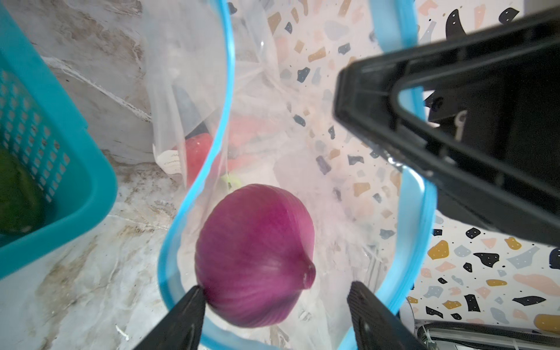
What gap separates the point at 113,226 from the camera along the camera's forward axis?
0.217 meters

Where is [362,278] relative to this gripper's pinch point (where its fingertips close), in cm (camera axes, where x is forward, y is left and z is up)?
(41.3, -22.3, -17.5)

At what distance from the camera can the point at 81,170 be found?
0.137 metres

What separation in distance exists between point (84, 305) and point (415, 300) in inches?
31.14

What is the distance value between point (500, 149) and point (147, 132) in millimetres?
331

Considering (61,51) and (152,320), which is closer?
(152,320)

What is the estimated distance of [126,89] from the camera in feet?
0.887

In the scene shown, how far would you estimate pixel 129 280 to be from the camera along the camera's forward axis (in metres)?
0.211

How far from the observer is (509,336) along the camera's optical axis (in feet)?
1.646

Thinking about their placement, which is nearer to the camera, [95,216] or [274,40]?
[95,216]

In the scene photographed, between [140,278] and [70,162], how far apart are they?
5.39 inches

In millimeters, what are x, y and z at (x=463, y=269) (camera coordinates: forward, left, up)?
(518, -495, -210)

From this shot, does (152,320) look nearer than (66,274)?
No

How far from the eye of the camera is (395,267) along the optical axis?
0.081m

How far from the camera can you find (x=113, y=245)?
211mm

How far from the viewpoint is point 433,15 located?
385mm

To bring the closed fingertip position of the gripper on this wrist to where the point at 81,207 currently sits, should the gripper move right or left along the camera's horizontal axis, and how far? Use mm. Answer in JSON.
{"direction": "left", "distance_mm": 127}

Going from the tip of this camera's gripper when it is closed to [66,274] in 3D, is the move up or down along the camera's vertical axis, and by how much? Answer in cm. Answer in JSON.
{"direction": "down", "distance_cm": 2.8}

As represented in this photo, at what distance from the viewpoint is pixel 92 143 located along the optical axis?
5.56 inches

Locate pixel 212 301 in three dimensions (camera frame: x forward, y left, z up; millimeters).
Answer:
(90, 29, -50)

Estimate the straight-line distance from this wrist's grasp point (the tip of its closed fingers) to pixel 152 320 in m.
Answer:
0.200

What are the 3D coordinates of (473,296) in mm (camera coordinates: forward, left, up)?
(527, -531, -281)

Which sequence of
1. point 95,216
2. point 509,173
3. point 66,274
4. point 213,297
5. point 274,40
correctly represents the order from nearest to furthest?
point 509,173 < point 213,297 < point 95,216 < point 66,274 < point 274,40

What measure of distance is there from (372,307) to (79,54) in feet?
1.261

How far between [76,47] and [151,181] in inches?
7.15

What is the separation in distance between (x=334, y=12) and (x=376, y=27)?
53.0 cm

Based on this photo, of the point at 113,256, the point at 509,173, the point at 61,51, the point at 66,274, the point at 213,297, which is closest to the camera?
the point at 509,173
